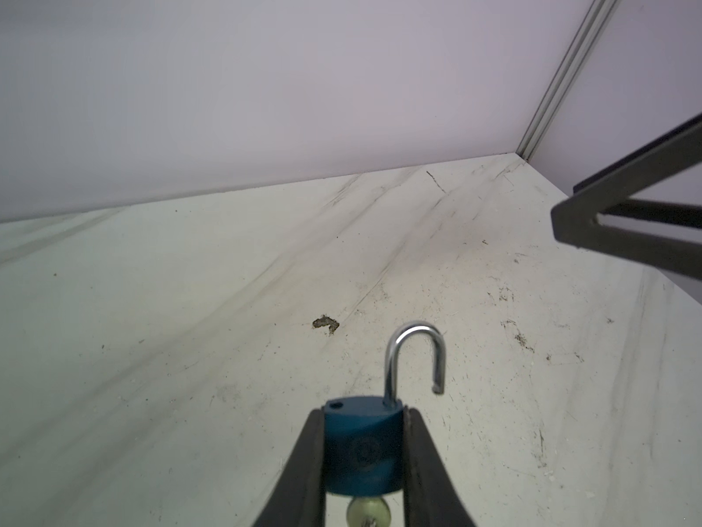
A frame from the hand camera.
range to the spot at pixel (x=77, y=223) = 42.5 cm
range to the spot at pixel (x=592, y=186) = 11.3 cm
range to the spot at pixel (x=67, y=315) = 34.3 cm
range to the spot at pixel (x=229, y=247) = 42.5 cm
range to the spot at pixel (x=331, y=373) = 32.8 cm
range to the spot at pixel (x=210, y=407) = 29.7 cm
